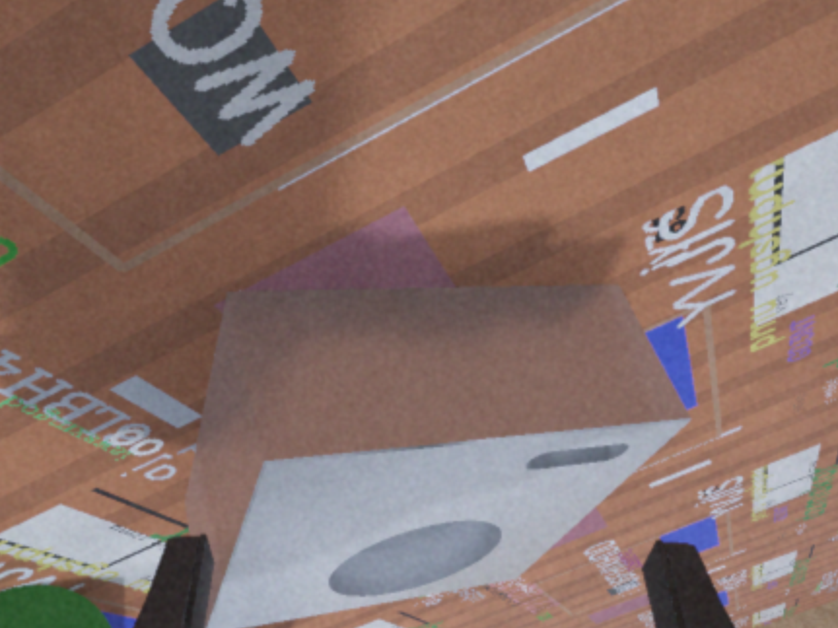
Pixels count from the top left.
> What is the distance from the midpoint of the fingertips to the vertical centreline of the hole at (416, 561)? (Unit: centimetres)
8.0
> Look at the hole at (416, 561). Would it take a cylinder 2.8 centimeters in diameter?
yes
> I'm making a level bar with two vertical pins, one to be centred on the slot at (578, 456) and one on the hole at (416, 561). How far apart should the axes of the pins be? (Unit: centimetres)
5.7
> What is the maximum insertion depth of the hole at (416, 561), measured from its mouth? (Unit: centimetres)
1.4
